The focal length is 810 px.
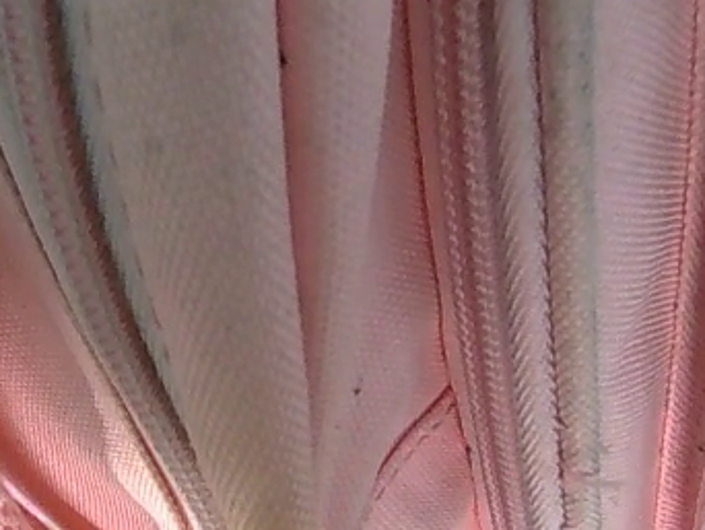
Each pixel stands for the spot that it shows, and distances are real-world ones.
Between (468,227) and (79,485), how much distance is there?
6.0cm

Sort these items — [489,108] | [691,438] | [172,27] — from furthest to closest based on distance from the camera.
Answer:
[691,438], [489,108], [172,27]

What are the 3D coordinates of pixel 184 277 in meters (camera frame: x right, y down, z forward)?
(-0.016, 0.001, 0.076)

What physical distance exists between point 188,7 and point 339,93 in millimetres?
16

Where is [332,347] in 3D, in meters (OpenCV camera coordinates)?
(-0.002, 0.009, 0.085)

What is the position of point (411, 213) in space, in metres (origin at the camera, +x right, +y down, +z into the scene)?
(0.007, -0.006, 0.098)

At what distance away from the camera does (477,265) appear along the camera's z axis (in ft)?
0.319

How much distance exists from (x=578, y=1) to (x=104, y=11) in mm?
46

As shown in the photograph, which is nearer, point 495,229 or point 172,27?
point 172,27

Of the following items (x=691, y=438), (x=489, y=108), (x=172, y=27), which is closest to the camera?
(x=172, y=27)

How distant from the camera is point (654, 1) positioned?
9.0 centimetres

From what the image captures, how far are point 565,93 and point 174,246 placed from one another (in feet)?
0.143

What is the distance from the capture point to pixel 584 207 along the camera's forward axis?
94 mm

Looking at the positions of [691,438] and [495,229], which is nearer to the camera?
[495,229]

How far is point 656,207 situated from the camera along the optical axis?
10.1 cm

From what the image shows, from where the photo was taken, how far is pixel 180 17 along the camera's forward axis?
0.223ft

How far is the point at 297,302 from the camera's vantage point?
0.078 metres

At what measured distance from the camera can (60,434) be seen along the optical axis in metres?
0.099

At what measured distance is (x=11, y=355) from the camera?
0.096 m

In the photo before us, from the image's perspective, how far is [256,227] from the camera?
74 millimetres

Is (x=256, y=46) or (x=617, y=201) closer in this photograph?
(x=256, y=46)

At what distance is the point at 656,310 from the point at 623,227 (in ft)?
0.051
